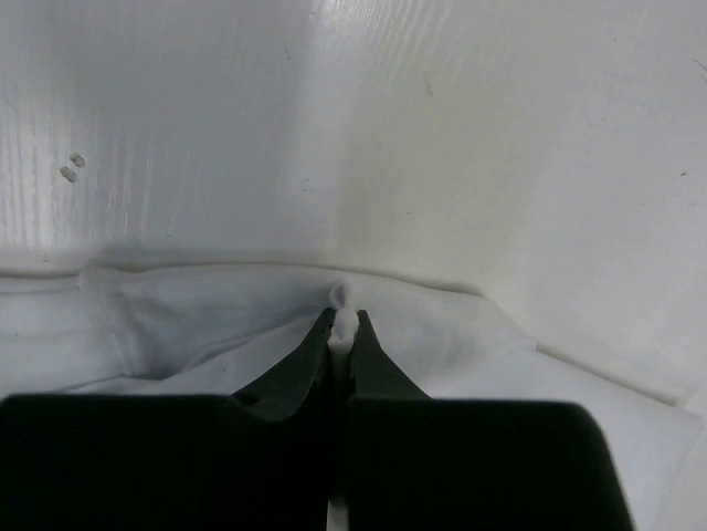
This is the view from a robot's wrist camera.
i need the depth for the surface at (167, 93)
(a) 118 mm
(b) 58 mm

a

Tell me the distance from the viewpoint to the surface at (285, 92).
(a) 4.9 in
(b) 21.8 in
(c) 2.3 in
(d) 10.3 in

a

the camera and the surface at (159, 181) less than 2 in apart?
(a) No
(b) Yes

a

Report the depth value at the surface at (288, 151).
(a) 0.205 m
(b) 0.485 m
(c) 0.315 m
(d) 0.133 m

d

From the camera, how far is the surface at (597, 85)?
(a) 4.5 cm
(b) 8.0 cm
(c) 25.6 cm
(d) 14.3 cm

d

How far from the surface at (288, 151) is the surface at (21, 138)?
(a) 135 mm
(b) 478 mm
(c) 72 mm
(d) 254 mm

c

